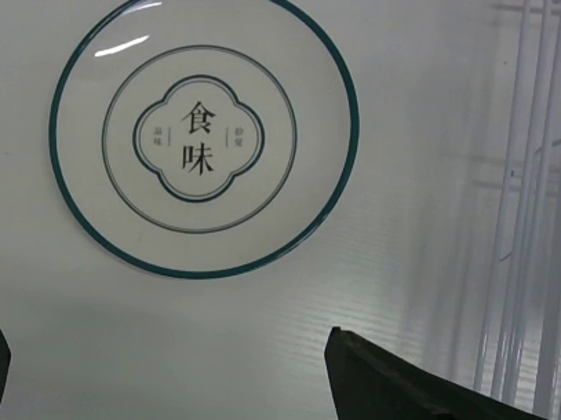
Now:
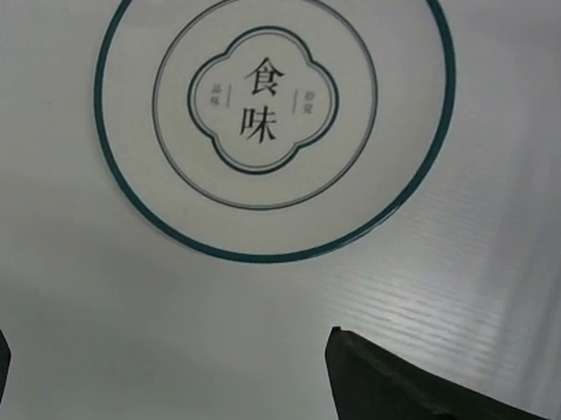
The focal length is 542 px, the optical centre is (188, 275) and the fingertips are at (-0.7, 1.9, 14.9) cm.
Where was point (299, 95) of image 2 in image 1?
[230, 132]
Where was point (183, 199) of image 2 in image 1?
[136, 228]
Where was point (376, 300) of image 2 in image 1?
[316, 304]
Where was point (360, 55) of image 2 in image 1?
[278, 96]
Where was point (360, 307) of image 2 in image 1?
[302, 311]
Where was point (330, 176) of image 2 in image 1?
[262, 199]
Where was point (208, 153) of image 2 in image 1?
[155, 187]
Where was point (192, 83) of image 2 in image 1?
[136, 127]
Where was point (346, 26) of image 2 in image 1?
[265, 73]
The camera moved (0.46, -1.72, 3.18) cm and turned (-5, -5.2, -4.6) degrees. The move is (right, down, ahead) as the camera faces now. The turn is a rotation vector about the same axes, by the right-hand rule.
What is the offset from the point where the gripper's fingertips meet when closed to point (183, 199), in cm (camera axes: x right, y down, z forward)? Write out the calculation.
Match in image 1: (136, 228)
Lens distortion: small
Without the rotation = (136, 228) rotated by (5, 5.2, 4.6) degrees = (191, 178)
Disparity in y = 178 - 199 = -21 px
Pixels from centre = 178 - 275 = -97 px
Depth = (focal length * move down - pixels from centre * move ahead) / disparity = (542 * (-1.72) - (-97) * 3.18) / (-21) = (-932.24 - (-308.46)) / (-21) = -623.78 / (-21) = 29.7 cm
Right of the camera = (x - centre x) * depth / focal length = (183 - 188) * 29.7 / 542 = -0.3 cm
Down from the camera = (y - centre y) * depth / focal length = (199 - 275) * 29.7 / 542 = -4.2 cm
From the fingertips = (right, down, depth) - fingertips = (-0.3, -4.2, 29.7) - (-0.7, 1.9, 14.9) = (0.4, -6.1, 14.8) cm
Would the fingertips close on that exact spot? no
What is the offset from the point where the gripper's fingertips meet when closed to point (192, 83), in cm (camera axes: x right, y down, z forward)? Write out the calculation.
Match in image 1: (136, 127)
Lens distortion: small
Without the rotation = (136, 127) rotated by (5, 5.2, 4.6) degrees = (199, 74)
Disparity in y = 74 - 83 = -9 px, too small to triangulate
Estimated depth: about 29.5 cm
Right of the camera = (x - centre x) * depth / focal length = (192 - 188) * 29.5 / 542 = 0.2 cm
Down from the camera = (y - centre y) * depth / focal length = (83 - 275) * 29.5 / 542 = -10.5 cm
From the fingertips = (right, down, depth) - fingertips = (0.2, -10.5, 29.5) - (-0.7, 1.9, 14.9) = (0.9, -12.4, 14.6) cm
Would the fingertips close on that exact spot? no
